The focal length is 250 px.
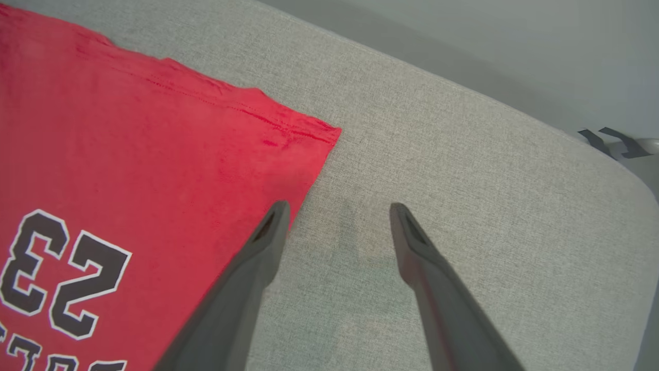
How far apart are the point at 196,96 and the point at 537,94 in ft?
1.610

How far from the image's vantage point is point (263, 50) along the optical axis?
22.3 centimetres

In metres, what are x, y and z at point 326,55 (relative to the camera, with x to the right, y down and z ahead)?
(-0.002, -0.117, 0.230)

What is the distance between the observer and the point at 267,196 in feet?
0.659

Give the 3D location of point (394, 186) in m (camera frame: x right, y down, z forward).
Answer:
(0.057, 0.002, 0.219)

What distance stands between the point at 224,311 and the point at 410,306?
0.189 meters

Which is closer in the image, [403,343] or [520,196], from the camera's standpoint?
[403,343]

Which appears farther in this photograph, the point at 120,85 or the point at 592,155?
the point at 592,155

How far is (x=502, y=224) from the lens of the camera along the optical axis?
0.227 meters

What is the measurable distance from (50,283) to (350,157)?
25.6cm

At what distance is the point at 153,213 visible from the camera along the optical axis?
0.193m

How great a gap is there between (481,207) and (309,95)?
18.4 centimetres

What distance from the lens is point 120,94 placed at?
7.78 inches

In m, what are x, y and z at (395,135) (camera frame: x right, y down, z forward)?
(0.060, -0.043, 0.226)

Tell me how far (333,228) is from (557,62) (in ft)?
1.284

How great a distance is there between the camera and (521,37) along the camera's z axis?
32.2cm

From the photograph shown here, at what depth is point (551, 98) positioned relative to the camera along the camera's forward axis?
15.50 inches

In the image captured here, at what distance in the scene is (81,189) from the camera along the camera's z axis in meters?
0.189

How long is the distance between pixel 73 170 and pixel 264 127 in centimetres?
15.0

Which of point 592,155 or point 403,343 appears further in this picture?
point 592,155

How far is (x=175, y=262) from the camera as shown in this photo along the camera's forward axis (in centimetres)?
19.3
